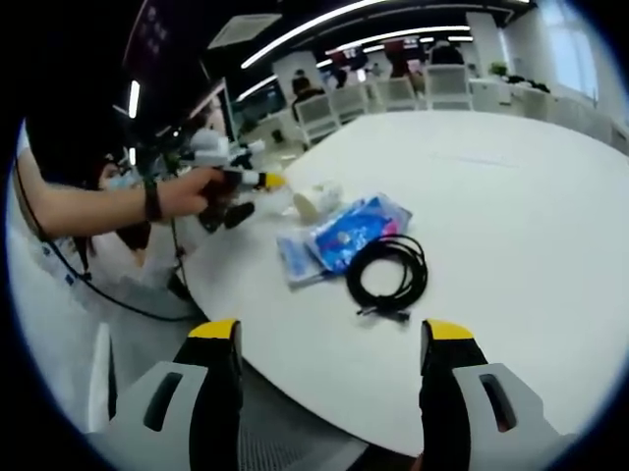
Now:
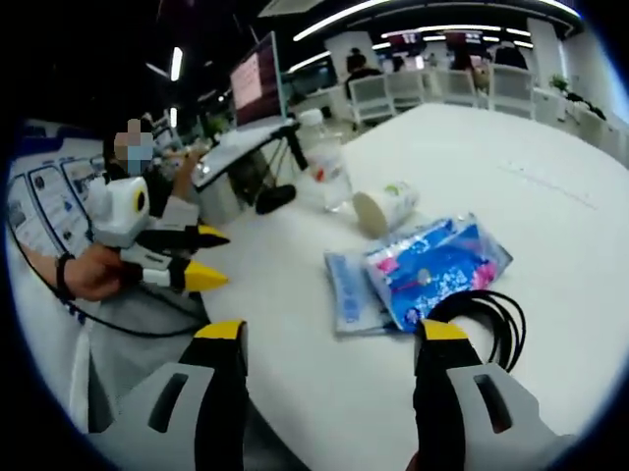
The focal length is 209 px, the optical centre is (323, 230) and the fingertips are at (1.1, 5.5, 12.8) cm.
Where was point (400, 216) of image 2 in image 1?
[327, 205]
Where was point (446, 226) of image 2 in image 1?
[361, 204]
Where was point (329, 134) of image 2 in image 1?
[281, 157]
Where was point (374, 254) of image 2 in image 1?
[311, 233]
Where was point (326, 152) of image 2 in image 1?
[272, 169]
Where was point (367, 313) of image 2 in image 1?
[309, 269]
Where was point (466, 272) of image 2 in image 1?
[375, 229]
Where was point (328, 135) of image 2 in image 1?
[280, 158]
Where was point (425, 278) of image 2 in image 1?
[345, 238]
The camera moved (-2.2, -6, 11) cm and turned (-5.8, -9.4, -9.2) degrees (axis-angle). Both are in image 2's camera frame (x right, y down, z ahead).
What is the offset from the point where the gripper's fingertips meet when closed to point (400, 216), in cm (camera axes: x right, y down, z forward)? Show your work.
Same point in image 1: (327, 205)
Lens distortion: too large to triangulate
Depth by eye ≈ 26.6 cm
Right of the camera ≈ 10.3 cm
Down from the camera ≈ -2.0 cm
From the fingertips = (right, down, depth) − fingertips = (10.3, -2.0, 26.6) − (1.1, 5.5, 12.8) = (9.2, -7.5, 13.8) cm
If I closed now, would that point be between the fingertips? no
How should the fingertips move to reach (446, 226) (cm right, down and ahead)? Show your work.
Same point in image 1: (361, 204)
Lens distortion: too large to triangulate
Depth by eye ≈ 23.1 cm
Right of the camera ≈ 15.6 cm
Down from the camera ≈ -0.6 cm
From the fingertips = (right, down, depth) − fingertips = (15.6, -0.6, 23.1) − (1.1, 5.5, 12.8) = (14.5, -6.1, 10.3) cm
If I closed now, would that point be between the fingertips? no
